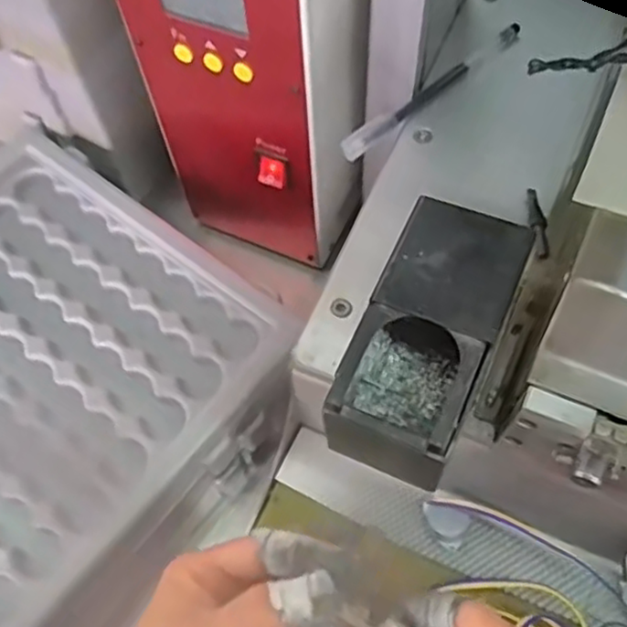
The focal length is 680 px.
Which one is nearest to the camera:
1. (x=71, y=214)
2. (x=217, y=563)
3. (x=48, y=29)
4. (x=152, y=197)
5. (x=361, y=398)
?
(x=217, y=563)

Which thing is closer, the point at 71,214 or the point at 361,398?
the point at 361,398

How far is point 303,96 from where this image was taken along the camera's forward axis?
1.277ft

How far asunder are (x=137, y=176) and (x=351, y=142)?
25.3cm

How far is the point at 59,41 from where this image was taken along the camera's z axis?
17.90 inches

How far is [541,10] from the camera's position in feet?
1.496

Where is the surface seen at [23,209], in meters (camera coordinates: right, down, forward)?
(-0.223, -0.080, 0.518)

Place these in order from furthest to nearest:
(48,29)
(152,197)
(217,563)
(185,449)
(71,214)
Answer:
(152,197)
(71,214)
(48,29)
(185,449)
(217,563)

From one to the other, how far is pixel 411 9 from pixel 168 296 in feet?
0.787

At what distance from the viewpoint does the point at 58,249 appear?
0.496 metres

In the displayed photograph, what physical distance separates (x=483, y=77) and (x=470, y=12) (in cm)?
5.9

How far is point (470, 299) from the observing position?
0.936 feet

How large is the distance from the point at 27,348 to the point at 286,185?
0.691 ft

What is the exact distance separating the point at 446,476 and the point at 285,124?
0.235 metres

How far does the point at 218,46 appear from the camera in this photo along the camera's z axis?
0.384 meters

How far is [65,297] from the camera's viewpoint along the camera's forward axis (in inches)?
18.81

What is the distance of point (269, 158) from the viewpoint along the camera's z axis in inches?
17.88

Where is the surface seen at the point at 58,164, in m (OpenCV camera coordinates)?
(-0.203, -0.119, 0.539)

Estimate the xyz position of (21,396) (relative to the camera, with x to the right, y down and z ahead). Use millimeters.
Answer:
(-197, 56, 447)

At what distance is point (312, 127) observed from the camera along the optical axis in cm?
41.1

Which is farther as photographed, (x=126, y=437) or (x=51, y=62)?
(x=51, y=62)

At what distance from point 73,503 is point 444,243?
0.273 metres

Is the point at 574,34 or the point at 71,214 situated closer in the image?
the point at 574,34
